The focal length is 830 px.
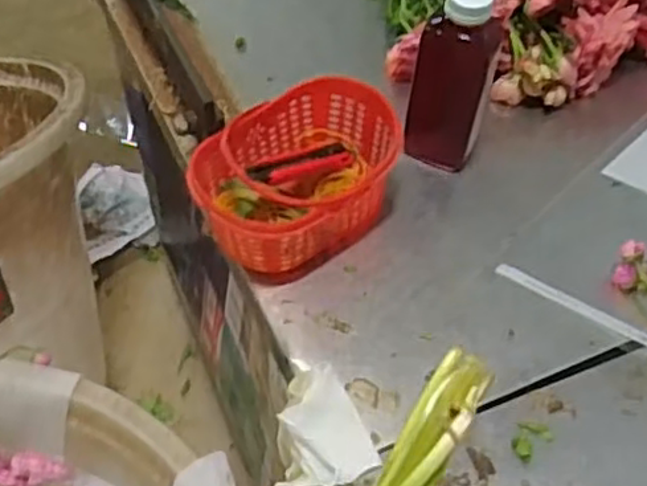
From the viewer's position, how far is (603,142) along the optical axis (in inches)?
35.83

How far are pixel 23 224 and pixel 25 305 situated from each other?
113mm

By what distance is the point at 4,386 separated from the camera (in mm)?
936

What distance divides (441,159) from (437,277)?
0.139 m

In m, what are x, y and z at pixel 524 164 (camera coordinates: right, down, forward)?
(0.211, -0.082, 0.887)

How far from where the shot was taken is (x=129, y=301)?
1670 millimetres

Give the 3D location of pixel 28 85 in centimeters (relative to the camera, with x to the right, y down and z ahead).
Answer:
(-49.4, -26.4, 136.2)

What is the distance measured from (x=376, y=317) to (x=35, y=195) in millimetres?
524

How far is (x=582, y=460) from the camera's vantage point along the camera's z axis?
67.8 centimetres

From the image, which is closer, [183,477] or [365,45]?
[183,477]

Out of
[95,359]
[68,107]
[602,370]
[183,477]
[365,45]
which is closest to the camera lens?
[602,370]

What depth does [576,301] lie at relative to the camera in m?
0.777

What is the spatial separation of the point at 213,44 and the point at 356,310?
0.404 meters

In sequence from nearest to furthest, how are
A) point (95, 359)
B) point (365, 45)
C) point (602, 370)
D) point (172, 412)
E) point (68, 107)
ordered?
point (602, 370) → point (365, 45) → point (68, 107) → point (95, 359) → point (172, 412)

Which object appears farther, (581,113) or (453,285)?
(581,113)

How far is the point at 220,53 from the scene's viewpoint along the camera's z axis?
968 millimetres

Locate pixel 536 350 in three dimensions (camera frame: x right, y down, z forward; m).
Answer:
(0.187, 0.095, 0.741)

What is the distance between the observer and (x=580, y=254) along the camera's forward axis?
81.0 cm

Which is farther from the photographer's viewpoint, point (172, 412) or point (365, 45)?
point (172, 412)

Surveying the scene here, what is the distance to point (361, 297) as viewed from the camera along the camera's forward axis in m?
0.765

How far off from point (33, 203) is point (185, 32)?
29.3 centimetres

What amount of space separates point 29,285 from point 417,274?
21.82 inches

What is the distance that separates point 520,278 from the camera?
2.566 feet
